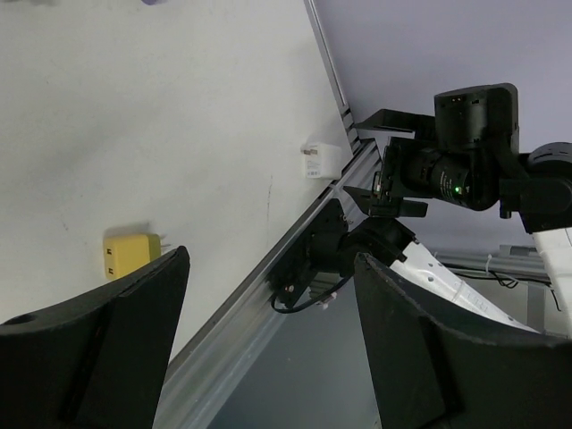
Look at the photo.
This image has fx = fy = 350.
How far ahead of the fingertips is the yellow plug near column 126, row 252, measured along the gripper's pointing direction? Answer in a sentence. The forward distance from the fingertips along the gripper's pointing direction to the yellow plug near column 126, row 252 is 9.3 cm.
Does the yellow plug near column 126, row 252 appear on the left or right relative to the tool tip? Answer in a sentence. The lateral correction needed for the yellow plug near column 126, row 252 is to the left.
